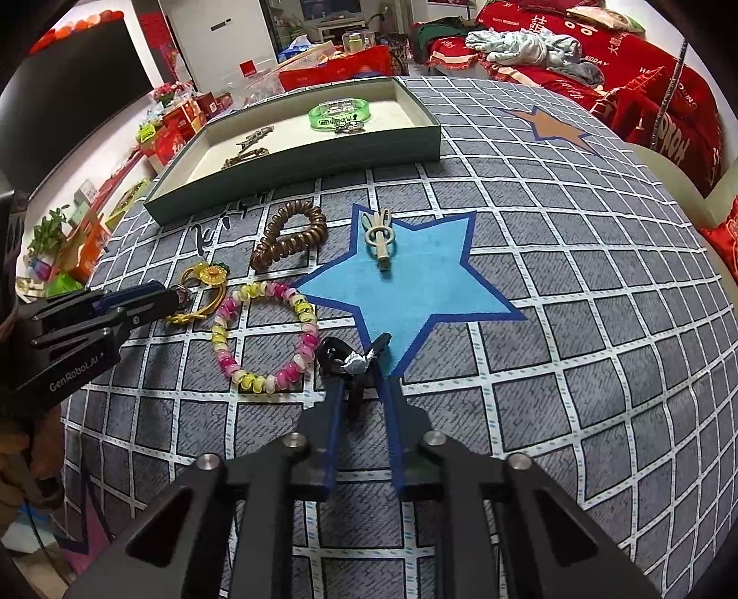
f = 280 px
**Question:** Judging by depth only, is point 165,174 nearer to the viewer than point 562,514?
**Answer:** nope

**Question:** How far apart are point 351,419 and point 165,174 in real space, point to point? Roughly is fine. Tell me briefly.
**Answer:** Around 331 mm, point to point.

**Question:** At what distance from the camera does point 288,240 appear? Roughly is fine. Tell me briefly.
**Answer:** Point 288,240 sits about 166 mm away.

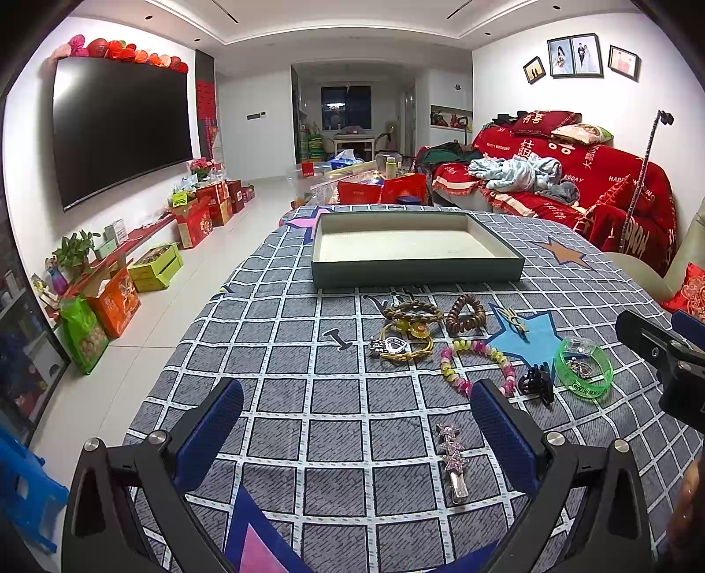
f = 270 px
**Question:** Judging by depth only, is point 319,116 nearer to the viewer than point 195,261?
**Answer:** nope

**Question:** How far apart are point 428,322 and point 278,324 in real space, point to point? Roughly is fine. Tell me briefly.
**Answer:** Around 153 mm, point to point.

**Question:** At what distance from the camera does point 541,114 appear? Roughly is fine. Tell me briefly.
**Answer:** Point 541,114 sits about 1499 mm away.

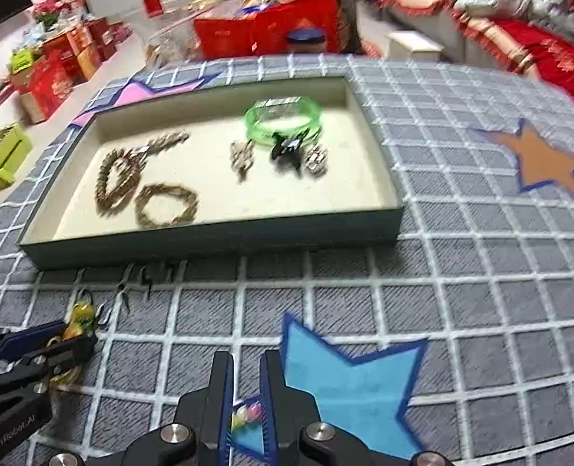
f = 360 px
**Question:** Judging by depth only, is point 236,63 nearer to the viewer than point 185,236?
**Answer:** nope

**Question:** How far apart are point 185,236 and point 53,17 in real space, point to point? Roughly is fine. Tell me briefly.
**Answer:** Around 3114 mm, point to point.

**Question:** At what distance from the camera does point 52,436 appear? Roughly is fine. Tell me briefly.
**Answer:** Point 52,436 sits about 163 mm away.

